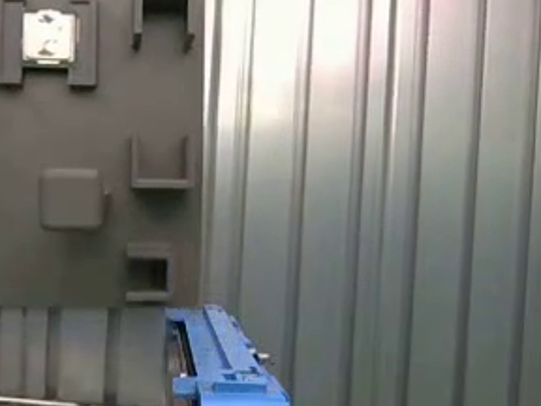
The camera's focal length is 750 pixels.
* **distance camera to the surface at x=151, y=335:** 49.3 cm.
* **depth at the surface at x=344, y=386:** 51.8 cm.
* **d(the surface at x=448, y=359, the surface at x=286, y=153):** 18.2 cm.
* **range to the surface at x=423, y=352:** 52.8 cm.
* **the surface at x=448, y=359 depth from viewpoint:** 53.1 cm.
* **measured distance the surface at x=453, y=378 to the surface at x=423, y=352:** 2.9 cm.
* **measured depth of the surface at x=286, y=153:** 51.2 cm.
